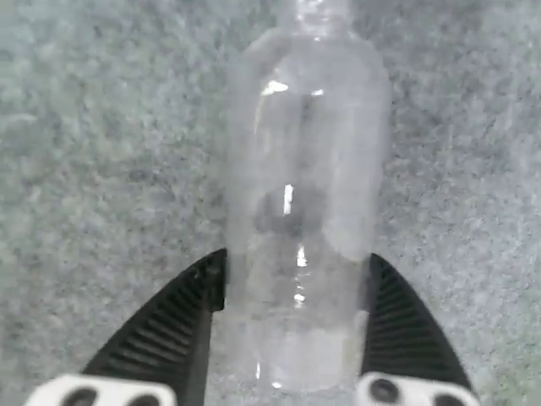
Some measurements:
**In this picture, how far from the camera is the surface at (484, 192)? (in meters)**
0.145

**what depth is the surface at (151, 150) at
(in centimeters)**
12.2

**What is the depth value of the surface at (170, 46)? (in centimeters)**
11.5

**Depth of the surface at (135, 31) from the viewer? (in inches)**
4.4

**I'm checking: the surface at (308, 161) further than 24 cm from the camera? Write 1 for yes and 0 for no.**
0

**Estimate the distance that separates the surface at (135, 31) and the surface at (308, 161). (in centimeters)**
6.4

